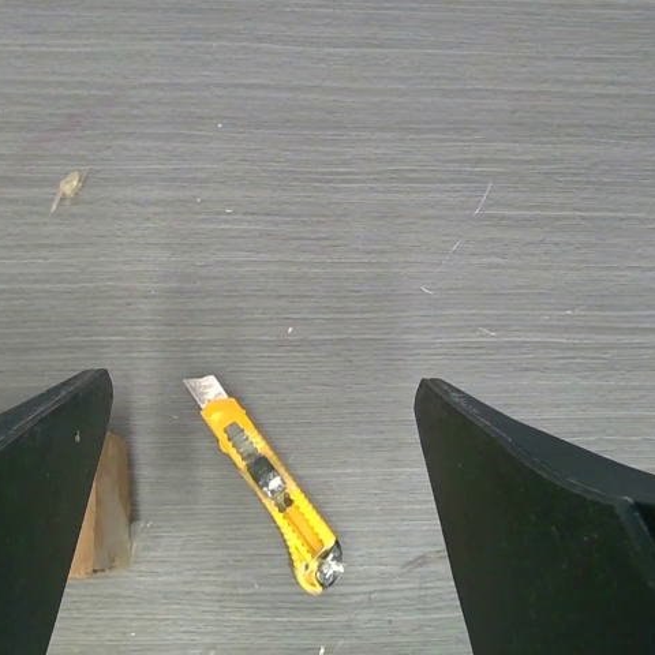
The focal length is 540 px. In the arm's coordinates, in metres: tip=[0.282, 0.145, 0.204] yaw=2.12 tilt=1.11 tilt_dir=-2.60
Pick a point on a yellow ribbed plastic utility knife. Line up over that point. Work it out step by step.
Yellow ribbed plastic utility knife: at (314, 546)
Where the gripper would land: (259, 425)
Gap right in the picture: about 0.034 m
Gap up in the picture: about -0.070 m
Picture right, in the arm's axes = (cos(yaw), sin(yaw)) = (cos(2.12), sin(2.12)) = (-0.522, 0.853)
Picture up, in the arm's axes = (-sin(yaw), cos(yaw)) = (-0.853, -0.522)
Move = gap right * picture right + gap up * picture up = 0.034 * (-0.522, 0.853) + (-0.070) * (-0.853, -0.522) = (0.042, 0.066) m
New position = tip + move = (0.282, 0.145) + (0.042, 0.066) = (0.324, 0.211) m
Length of the move = sqrt(0.042^2 + 0.066^2) = 0.078 m
Lined up to begin with (within 0.02 m)? 0.078 >= 0.02, so no
